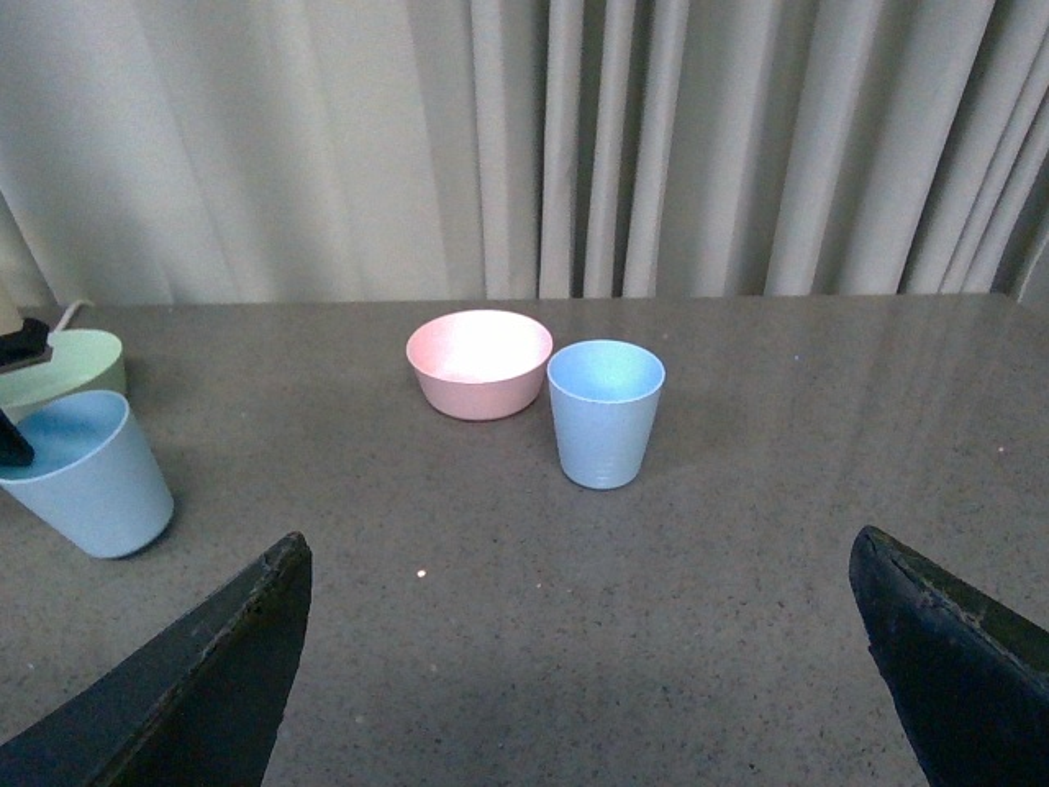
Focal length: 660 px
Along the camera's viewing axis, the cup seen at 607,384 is 0.466 m out.
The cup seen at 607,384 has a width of 0.065 m.
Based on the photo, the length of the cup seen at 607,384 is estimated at 0.102 m.
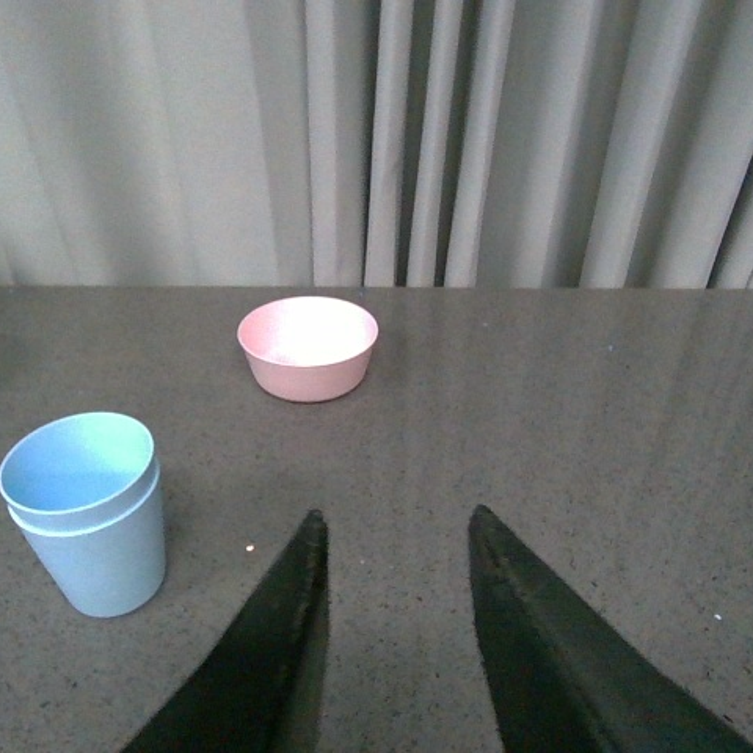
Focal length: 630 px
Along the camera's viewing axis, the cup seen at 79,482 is 0.357 m out.
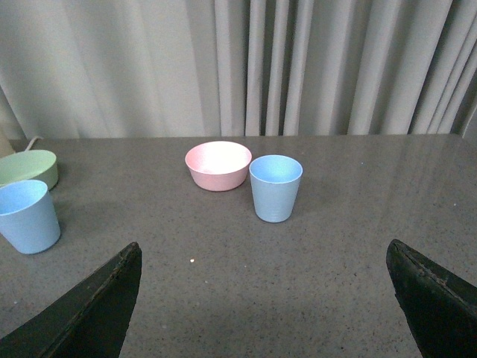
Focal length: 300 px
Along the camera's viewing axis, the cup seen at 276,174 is 0.466 m out.
